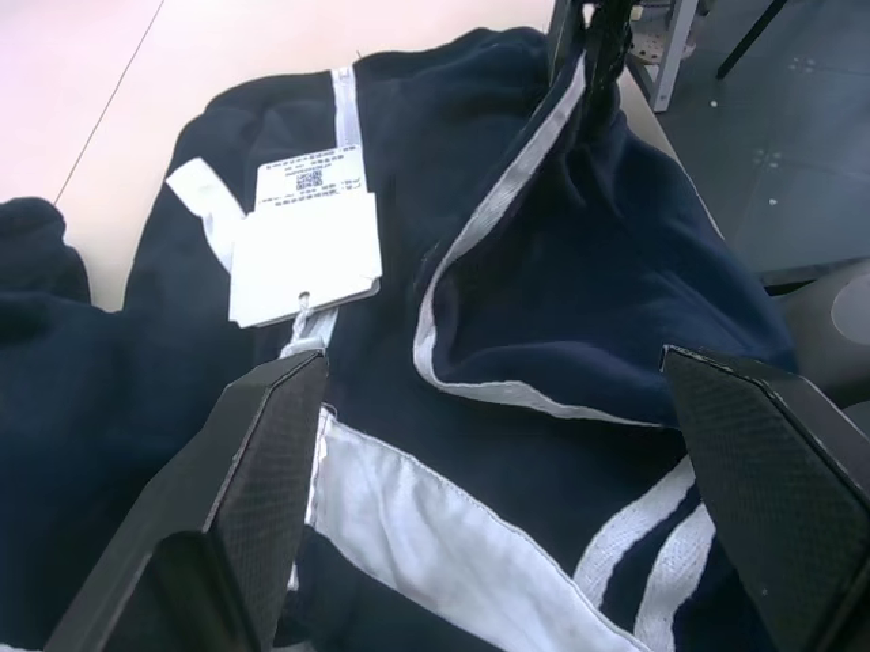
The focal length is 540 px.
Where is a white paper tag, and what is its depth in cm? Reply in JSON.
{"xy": [328, 173], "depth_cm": 26.4}
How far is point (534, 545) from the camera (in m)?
0.164
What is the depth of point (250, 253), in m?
0.237
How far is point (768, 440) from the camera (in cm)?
7.1
